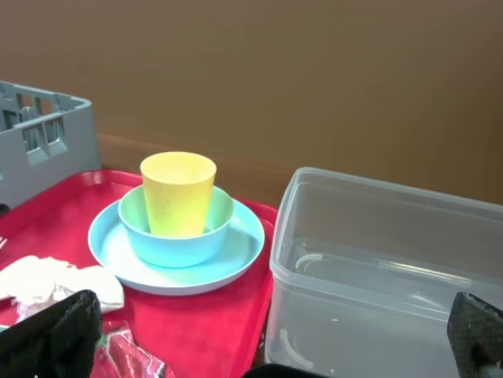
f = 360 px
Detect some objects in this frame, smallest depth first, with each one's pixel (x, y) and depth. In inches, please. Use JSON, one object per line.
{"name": "crumpled white napkin", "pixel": [48, 281], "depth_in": 11.7}
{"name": "light blue bowl", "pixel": [164, 252], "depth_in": 13.3}
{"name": "yellow cup", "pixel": [178, 186], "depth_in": 13.3}
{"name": "light blue plate", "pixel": [110, 246], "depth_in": 14.7}

